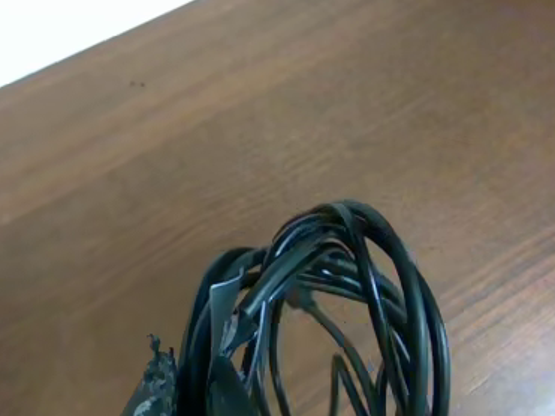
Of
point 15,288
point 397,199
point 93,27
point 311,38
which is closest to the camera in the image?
point 15,288

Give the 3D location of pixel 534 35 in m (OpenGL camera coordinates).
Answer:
(0.258, 0.176, -0.539)

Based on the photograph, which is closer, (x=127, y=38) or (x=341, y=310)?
(x=341, y=310)

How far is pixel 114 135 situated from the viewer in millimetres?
424

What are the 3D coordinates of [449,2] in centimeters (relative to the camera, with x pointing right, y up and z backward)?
(18.2, 22.1, -55.5)

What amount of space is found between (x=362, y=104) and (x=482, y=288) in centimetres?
19.1

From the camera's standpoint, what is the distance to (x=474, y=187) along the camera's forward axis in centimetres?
43.5

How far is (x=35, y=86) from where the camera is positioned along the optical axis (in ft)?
1.452

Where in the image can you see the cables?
(322,244)

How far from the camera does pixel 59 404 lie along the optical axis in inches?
12.19

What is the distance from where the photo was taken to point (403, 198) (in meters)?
0.422

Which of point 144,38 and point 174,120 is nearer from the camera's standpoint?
point 174,120

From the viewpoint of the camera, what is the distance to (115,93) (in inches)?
17.65

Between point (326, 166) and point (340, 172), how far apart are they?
12mm

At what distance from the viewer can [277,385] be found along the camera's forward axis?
0.335m

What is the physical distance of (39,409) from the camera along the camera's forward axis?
0.306m

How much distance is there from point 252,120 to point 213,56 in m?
0.091

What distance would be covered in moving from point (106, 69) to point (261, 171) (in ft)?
0.626
